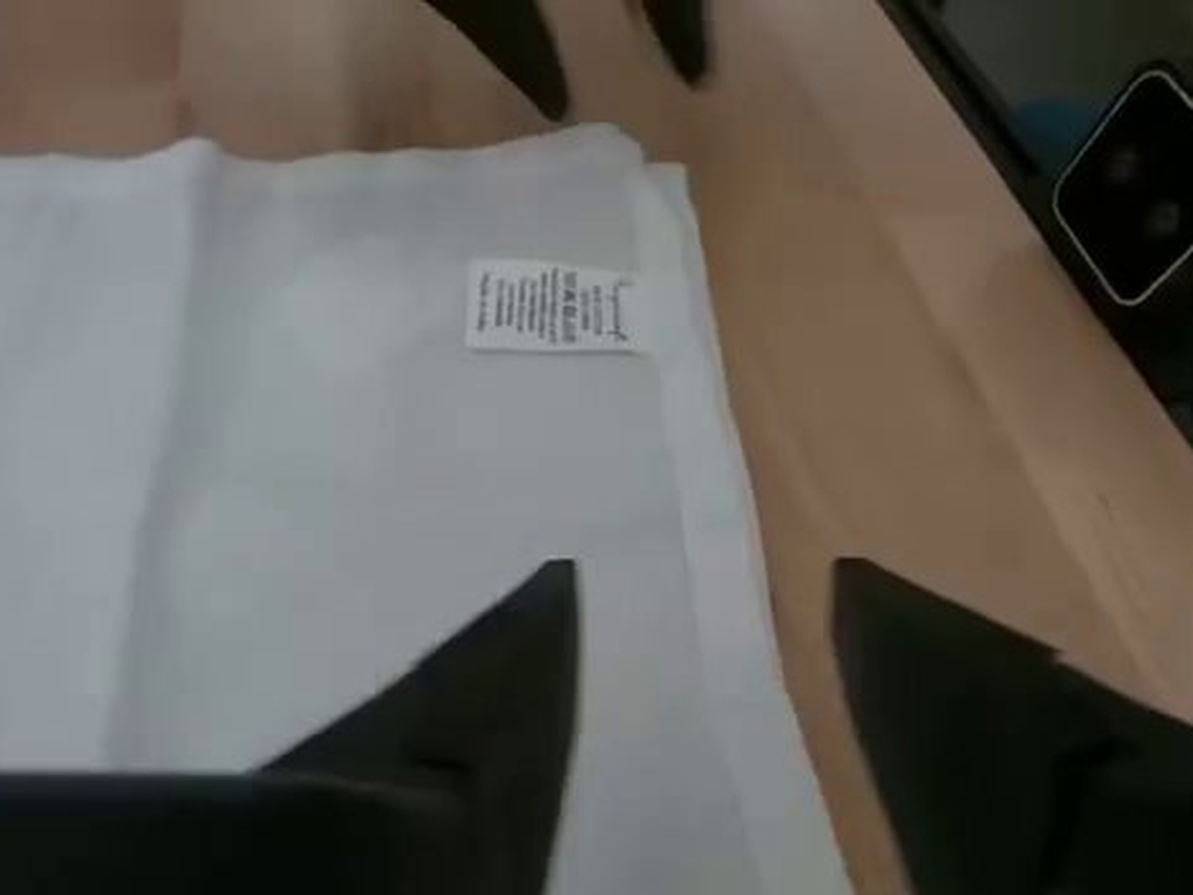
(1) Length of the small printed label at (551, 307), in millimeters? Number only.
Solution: 43
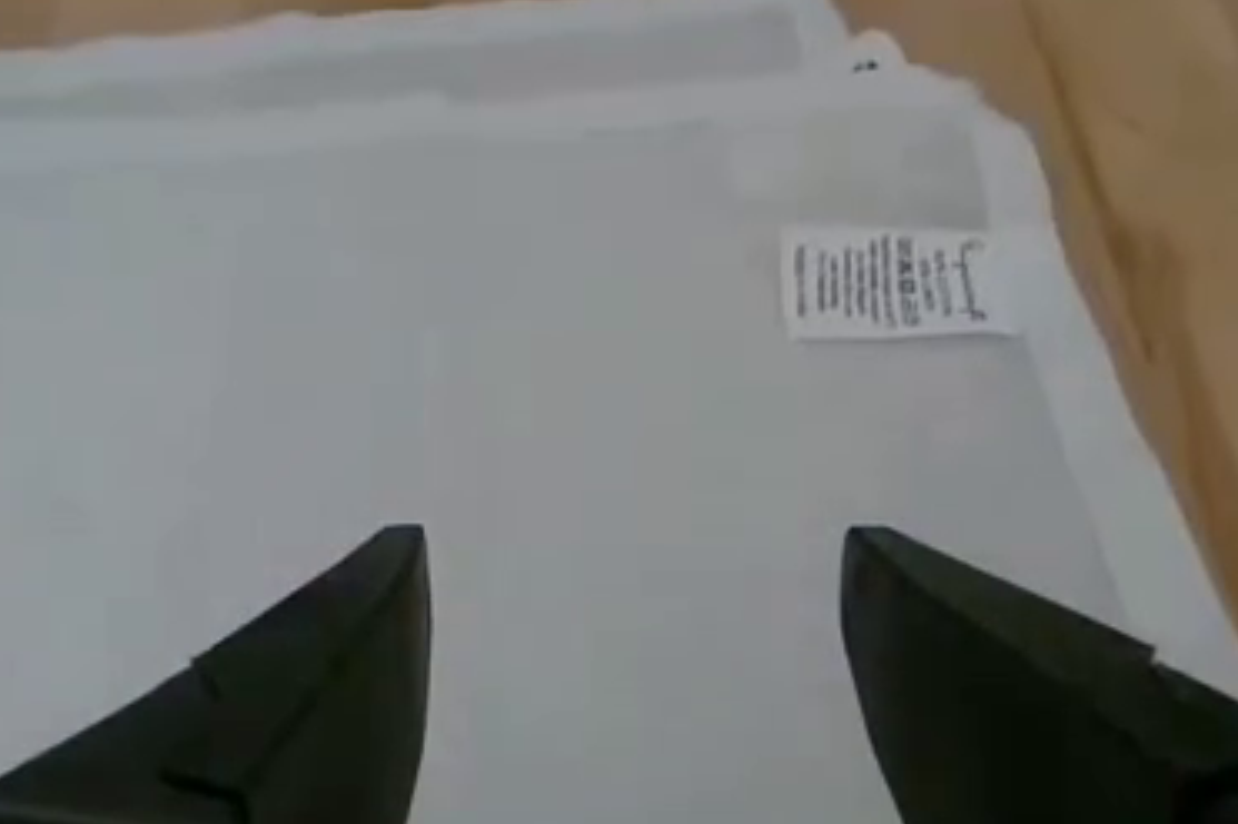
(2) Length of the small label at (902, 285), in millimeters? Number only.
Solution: 41
